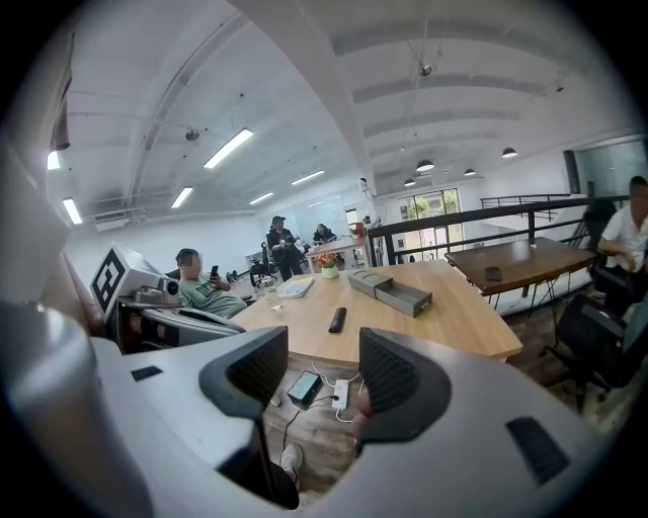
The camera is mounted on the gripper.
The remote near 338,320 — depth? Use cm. 55 centimeters
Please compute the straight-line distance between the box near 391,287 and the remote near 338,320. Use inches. 12 inches
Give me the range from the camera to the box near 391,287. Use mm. 685 millimeters
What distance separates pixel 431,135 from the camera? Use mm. 3334 millimeters
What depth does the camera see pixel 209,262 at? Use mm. 4807 millimeters
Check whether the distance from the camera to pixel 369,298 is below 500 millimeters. no
